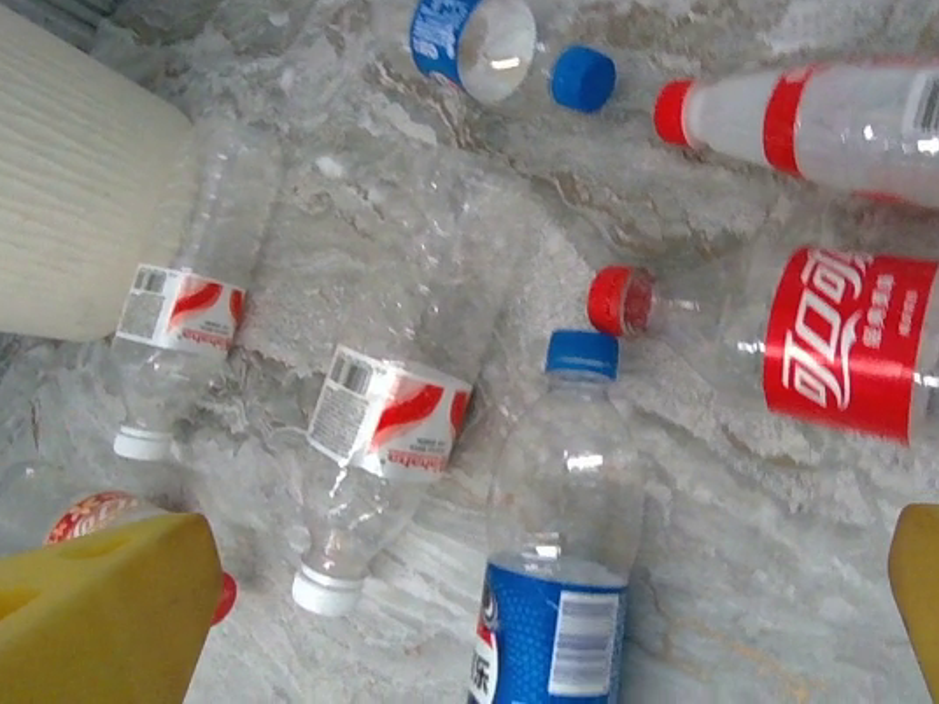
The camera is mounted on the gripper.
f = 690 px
Should someone push the red cap @ (670,104) leftward, as the camera sees it, to bring it within the gripper's reach?
A: yes
B: no
A
Which vertical edge of the frame is not the closest one to the red cap @ (670,104), right or left?
A: right
B: left
B
